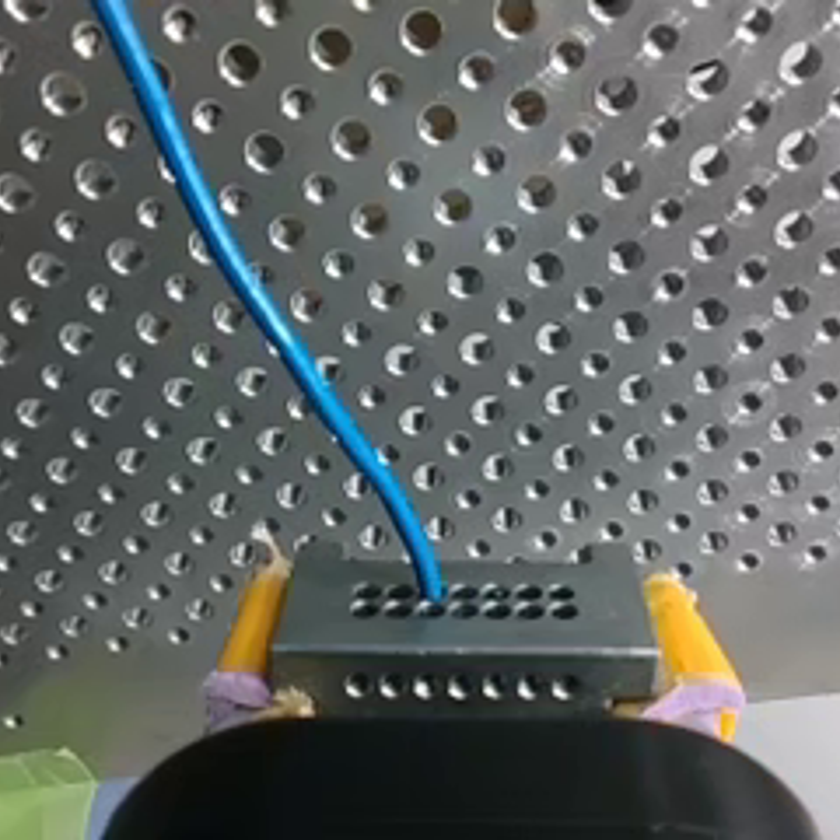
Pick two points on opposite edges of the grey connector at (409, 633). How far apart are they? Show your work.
Real size ≈ 4.1 cm
Opposite edges: (267, 633), (652, 633)
Apparent size = 652 - 267 = 385 px
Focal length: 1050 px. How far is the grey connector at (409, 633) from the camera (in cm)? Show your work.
Depth = focal length × real size / apparent size = 1050 × 4.1 / 385 = 11.2 cm
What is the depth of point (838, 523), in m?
0.313
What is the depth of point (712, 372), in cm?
28.5
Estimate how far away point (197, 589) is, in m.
0.325
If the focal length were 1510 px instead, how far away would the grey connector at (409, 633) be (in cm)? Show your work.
Depth = focal length × real size / apparent size = 1510 × 4.1 / 385 = 16.1 cm
